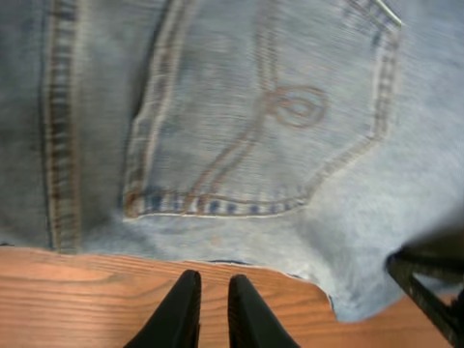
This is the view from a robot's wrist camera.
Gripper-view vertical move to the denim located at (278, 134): up
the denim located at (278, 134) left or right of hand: right
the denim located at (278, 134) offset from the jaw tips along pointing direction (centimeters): 10.8
